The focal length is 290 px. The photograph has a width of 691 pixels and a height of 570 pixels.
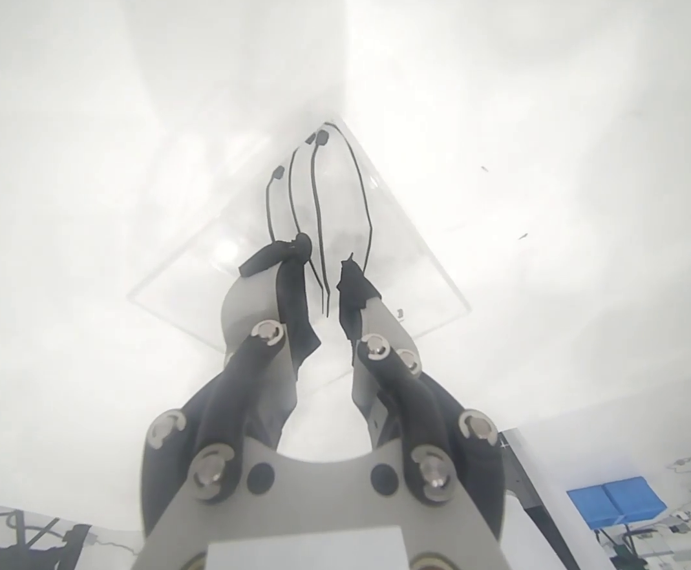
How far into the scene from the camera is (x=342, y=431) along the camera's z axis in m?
0.268

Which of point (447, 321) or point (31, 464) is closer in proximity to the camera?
point (447, 321)

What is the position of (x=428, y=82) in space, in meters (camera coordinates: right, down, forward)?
(0.030, -0.075, 0.106)

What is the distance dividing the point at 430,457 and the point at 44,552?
2.656 meters

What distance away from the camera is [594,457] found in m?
2.420

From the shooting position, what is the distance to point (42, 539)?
1.647 meters

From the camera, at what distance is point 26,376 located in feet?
0.588

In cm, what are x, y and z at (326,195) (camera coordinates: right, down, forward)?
(-0.9, -4.1, 12.8)

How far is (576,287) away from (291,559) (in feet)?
0.669

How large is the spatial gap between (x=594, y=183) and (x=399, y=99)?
0.339 ft

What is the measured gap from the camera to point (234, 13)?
87mm

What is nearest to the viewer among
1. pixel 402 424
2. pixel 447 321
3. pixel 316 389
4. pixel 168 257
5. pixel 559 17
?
pixel 402 424

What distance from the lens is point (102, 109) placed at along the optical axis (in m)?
0.097

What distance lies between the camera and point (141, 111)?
9.9 centimetres

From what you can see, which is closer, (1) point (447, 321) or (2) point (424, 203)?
(2) point (424, 203)

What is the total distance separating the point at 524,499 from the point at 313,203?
46.4 cm

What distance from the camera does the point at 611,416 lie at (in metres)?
1.986

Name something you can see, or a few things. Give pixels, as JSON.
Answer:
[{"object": "clear square sheet", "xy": [421, 273]}]
